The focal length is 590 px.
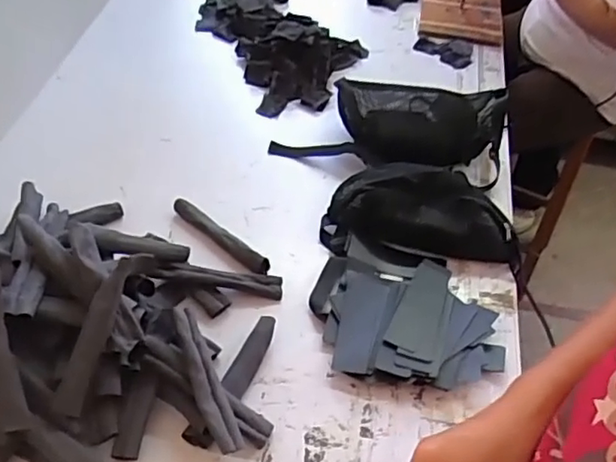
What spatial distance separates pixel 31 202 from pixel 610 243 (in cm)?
167.6

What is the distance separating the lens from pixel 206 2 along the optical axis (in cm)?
140.7

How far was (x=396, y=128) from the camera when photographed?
1086 millimetres

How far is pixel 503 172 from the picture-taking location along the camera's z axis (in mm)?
1039

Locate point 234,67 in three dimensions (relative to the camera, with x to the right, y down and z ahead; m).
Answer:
(-0.151, -0.328, 1.245)

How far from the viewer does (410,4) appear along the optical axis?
1446mm

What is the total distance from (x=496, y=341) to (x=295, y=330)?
0.277 m

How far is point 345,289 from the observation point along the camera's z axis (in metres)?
0.851

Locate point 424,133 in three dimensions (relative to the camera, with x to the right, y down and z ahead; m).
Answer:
(0.209, -0.171, 1.094)

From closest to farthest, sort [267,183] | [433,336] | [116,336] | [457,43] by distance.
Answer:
[116,336] → [433,336] → [267,183] → [457,43]

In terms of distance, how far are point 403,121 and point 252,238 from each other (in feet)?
1.239

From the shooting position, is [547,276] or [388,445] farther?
[547,276]

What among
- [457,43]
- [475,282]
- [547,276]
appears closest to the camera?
[475,282]

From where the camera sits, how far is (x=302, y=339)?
2.620ft

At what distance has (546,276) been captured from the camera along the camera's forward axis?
6.085 feet

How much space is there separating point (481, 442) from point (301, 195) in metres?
0.639

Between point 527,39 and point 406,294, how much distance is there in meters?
0.870

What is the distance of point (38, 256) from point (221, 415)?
0.299m

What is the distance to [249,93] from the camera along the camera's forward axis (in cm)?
118.0

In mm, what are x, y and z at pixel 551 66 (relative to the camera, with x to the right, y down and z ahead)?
(530, -353, 1355)

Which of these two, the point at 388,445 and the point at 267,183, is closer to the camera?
the point at 388,445

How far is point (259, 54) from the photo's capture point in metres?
1.229

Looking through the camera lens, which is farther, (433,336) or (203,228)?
(203,228)
